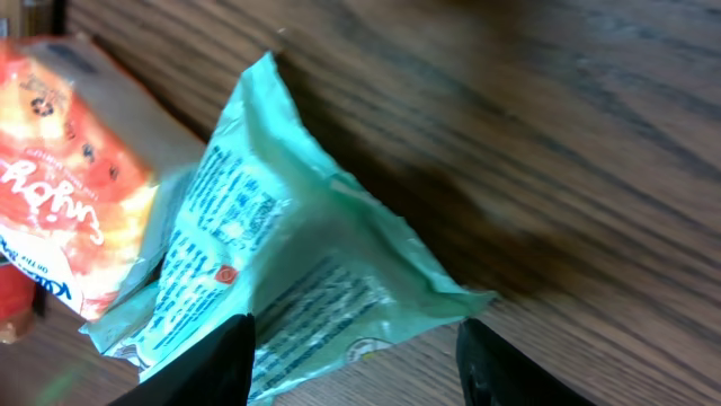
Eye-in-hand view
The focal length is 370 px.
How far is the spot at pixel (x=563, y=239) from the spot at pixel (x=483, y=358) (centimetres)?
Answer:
3.7 cm
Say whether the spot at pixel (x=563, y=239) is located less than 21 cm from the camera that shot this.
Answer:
Yes
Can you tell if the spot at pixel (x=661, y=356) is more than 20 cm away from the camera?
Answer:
No
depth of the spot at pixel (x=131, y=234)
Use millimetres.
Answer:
103 mm
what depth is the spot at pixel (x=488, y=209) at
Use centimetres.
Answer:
9.3 cm
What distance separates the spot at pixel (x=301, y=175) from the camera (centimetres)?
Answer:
8.4 cm
